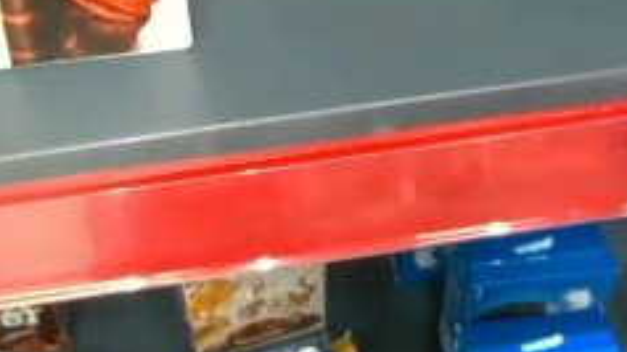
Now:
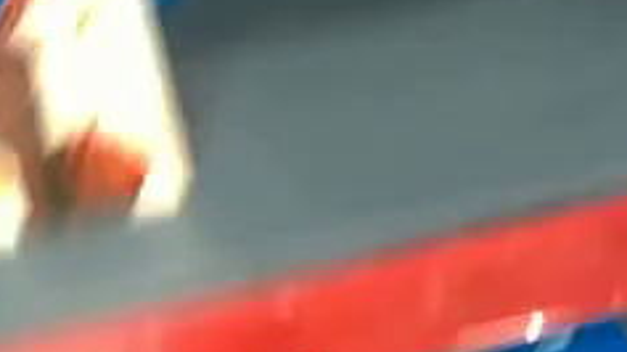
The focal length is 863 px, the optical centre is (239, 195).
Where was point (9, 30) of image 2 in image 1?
out of view
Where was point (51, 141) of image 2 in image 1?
out of view
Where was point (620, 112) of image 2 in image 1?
out of view
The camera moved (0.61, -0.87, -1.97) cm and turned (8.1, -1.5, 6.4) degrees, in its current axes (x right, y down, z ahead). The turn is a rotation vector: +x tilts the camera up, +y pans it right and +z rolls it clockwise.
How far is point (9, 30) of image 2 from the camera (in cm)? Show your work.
In image 1: out of view, so can't triangulate
Depth by eye: about 24.4 cm
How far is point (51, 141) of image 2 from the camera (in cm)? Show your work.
In image 1: out of view, so can't triangulate
Depth by eye: about 27.1 cm
